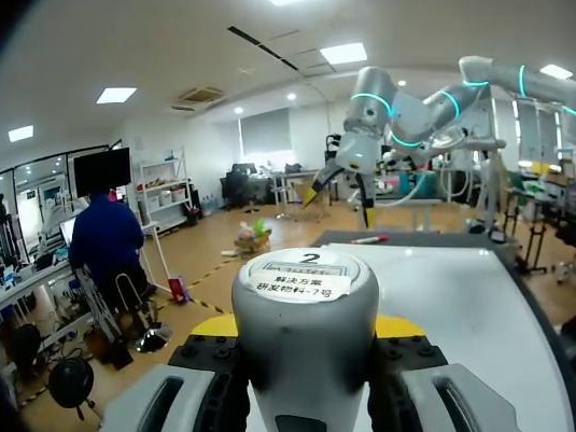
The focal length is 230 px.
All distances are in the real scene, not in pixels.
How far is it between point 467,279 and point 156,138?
5.398m

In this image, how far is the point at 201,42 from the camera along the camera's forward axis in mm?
1934

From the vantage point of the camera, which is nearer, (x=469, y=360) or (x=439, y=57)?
(x=469, y=360)

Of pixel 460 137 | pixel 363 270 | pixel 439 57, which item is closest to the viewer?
pixel 363 270

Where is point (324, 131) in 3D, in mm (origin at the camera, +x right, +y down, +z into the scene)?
(838, -2001, 5113)

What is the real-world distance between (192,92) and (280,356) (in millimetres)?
4449

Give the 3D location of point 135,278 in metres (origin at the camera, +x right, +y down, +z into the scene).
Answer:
(-1.005, 0.394, 1.199)

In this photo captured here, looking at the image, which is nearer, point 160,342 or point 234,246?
point 160,342

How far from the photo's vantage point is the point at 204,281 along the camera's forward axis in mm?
2209

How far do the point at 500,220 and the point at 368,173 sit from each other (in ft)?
8.728

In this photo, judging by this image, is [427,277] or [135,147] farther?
[135,147]

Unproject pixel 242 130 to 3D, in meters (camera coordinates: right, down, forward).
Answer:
(-1.232, -2.240, 5.676)

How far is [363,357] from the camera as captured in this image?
0.215 feet

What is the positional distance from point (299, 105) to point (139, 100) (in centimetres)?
367.4

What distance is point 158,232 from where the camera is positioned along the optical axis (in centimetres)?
420.3

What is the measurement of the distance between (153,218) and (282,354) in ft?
16.191

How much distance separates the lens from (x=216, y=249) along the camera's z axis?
3.097 metres

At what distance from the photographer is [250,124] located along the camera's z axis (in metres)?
5.584

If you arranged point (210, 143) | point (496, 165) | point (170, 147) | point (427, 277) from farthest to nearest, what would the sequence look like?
point (210, 143) → point (170, 147) → point (496, 165) → point (427, 277)

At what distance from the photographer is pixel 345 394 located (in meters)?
0.064

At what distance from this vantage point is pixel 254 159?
5773 millimetres

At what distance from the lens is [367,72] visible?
0.459m

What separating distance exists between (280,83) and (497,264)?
14.451 ft
